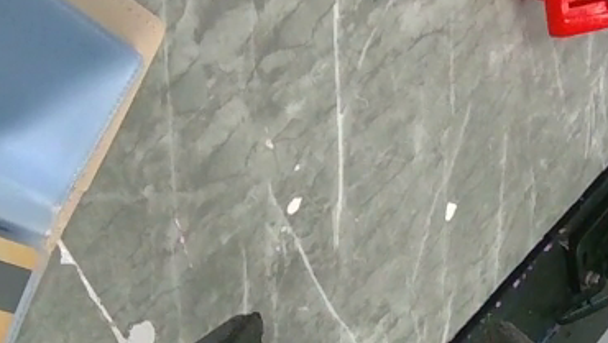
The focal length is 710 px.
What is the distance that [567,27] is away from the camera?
0.349 m

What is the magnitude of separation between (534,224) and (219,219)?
0.769ft

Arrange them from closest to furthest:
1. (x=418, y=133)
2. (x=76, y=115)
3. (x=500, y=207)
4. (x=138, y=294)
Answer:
(x=76, y=115)
(x=138, y=294)
(x=418, y=133)
(x=500, y=207)

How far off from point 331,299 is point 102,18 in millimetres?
152

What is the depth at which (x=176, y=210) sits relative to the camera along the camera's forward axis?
0.254 metres

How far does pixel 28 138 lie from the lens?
208 millimetres

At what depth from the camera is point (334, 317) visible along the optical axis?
0.316 meters

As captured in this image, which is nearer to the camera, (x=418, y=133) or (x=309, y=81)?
(x=309, y=81)

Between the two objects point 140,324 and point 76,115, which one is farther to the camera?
point 140,324

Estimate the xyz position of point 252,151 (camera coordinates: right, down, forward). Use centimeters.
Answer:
(-1.8, -0.7, 27.2)

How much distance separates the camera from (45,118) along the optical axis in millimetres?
210

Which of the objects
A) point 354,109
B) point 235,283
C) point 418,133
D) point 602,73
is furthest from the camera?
point 602,73

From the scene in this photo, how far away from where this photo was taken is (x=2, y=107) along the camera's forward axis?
202 mm

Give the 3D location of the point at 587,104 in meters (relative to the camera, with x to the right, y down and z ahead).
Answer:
(0.182, -0.044, 0.442)

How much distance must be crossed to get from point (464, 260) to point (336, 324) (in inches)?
3.83

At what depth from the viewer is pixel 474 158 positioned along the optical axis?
0.368 m

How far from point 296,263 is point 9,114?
130 mm

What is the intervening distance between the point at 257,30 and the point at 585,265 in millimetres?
308

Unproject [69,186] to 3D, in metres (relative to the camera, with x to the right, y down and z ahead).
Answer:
(-0.068, 0.005, 0.219)

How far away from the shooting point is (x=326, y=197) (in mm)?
300

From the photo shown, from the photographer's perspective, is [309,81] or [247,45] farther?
[309,81]

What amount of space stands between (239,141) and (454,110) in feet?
0.425

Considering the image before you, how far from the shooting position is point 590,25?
0.346m
